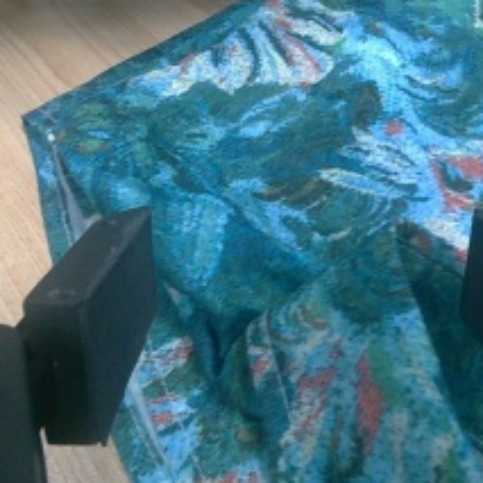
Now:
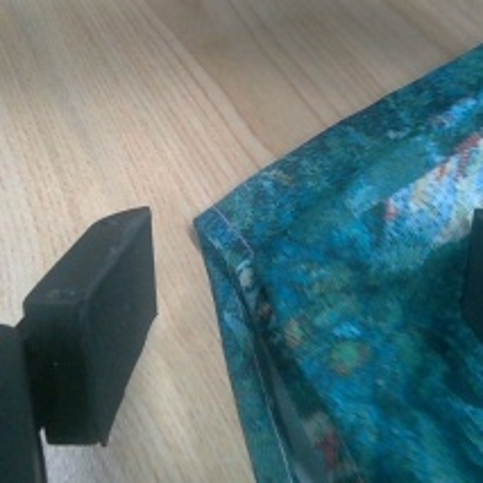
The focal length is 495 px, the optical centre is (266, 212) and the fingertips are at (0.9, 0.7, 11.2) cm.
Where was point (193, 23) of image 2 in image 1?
[21, 16]
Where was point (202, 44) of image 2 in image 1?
[26, 27]
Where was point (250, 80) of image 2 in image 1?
[59, 45]
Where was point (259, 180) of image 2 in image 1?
[68, 92]
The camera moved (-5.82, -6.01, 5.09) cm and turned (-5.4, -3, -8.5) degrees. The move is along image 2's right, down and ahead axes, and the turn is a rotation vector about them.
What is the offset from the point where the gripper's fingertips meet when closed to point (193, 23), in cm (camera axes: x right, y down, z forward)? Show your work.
Same point in image 1: (21, 16)
Lens distortion: small
Corrected for the turn = (21, 16) rotated by (5.4, 3, 8.5) degrees = (78, -68)
Parallax in x = 78 - 193 = -115 px
Pixels from centre = 78 - 266 = -188 px
Depth = (focal length * move right - pixels from centre * move ahead) / parallax = (495 * (-5.82) - (-188) * 5.09) / (-115) = (-2880.9 - (-956.92)) / (-115) = -1923.98 / (-115) = 16.7 cm
Right of the camera = (x - centre x) * depth / focal length = (193 - 266) * 16.7 / 495 = -2.5 cm
Down from the camera = (y - centre y) * depth / focal length = (23 - 212) * 16.7 / 495 = -6.4 cm
Offset = (right, down, depth) - fingertips = (-2.5, -6.4, 16.7) - (0.9, 0.7, 11.2) = (-3.4, -7.1, 5.5) cm
Would closing now pinch that exact spot? no
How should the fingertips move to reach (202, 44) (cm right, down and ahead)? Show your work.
Same point in image 1: (26, 27)
Lens distortion: small
Corrected for the turn = (26, 27) rotated by (5.4, 3, 8.5) degrees = (81, -56)
Parallax in x = 81 - 202 = -121 px
Pixels from centre = 81 - 266 = -185 px
Depth = (focal length * move right - pixels from centre * move ahead) / parallax = (495 * (-5.82) - (-185) * 5.09) / (-121) = (-2880.9 - (-941.65)) / (-121) = -1939.25 / (-121) = 16.0 cm
Right of the camera = (x - centre x) * depth / focal length = (202 - 266) * 16.0 / 495 = -2.1 cm
Down from the camera = (y - centre y) * depth / focal length = (44 - 212) * 16.0 / 495 = -5.4 cm
Offset = (right, down, depth) - fingertips = (-2.1, -5.4, 16.0) - (0.9, 0.7, 11.2) = (-3.0, -6.1, 4.8) cm
Would closing now pinch that exact spot? no
